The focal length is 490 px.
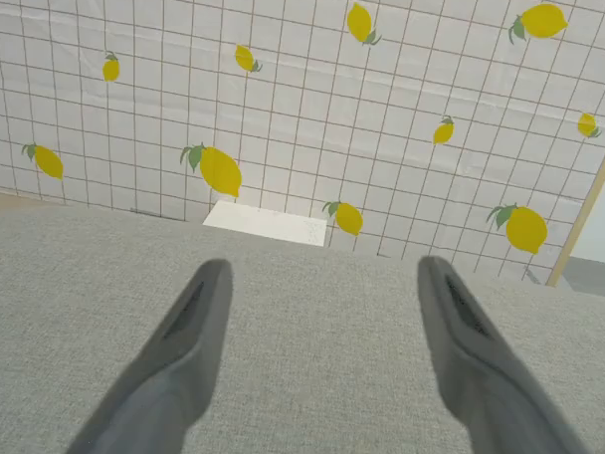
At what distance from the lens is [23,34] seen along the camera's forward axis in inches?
33.43

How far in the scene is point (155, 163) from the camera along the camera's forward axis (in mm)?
940

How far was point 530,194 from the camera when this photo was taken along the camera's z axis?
0.890 m

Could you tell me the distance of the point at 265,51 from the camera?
0.826 metres

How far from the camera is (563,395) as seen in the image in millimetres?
290

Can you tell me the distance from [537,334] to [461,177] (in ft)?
1.889

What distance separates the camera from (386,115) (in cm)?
85.5

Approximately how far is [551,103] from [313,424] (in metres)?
0.765

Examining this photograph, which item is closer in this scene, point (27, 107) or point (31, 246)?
point (31, 246)

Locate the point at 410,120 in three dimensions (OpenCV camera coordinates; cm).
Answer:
(18.6, -18.5, 85.4)

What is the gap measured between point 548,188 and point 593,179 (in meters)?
0.076

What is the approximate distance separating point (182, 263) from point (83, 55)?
0.648 meters

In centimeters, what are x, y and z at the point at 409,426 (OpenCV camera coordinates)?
(5.6, 10.4, 25.3)

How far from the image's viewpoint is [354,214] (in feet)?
3.101

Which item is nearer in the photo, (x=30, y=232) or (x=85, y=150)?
(x=30, y=232)

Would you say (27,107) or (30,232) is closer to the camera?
(30,232)

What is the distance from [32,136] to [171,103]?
29.4 centimetres

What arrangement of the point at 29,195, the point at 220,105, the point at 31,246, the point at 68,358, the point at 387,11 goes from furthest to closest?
the point at 29,195 → the point at 220,105 → the point at 387,11 → the point at 31,246 → the point at 68,358

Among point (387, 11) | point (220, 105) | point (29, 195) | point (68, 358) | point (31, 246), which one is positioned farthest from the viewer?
point (29, 195)

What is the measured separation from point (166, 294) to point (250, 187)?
618mm

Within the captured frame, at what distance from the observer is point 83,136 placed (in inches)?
36.54

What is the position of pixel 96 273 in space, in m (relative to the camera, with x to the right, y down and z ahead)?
(-0.151, 0.033, 0.355)

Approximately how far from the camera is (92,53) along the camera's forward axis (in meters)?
0.854
